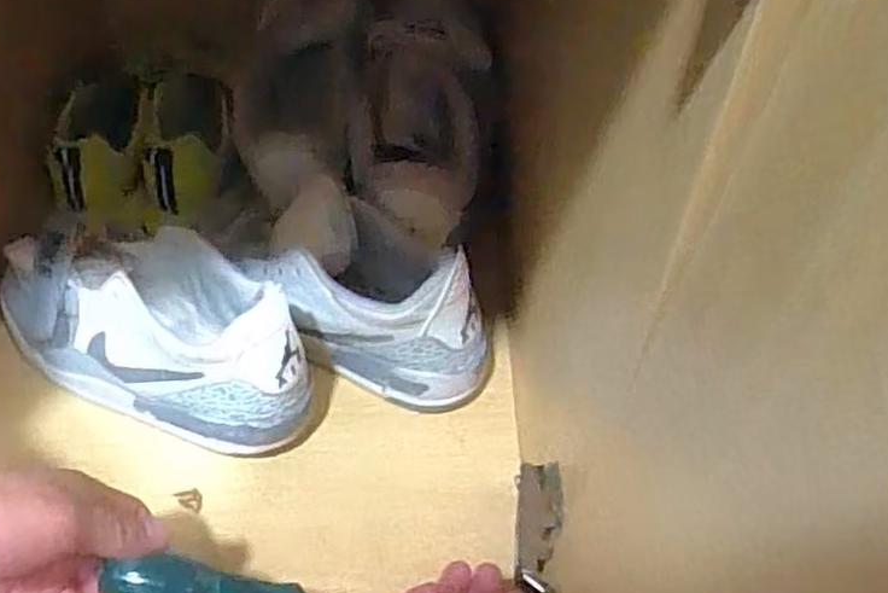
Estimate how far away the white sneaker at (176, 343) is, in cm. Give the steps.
Opposite edges: (4, 263), (314, 387)
Physical span parallel to the image plane ~ 22.5 cm
Apparent span = sqrt((314 - 4)**2 + (387 - 263)**2) = 334 px
Focal length ~ 810 px
Depth = focal length * physical span / apparent span = 810 * 22.5 / 334 = 54.6 cm
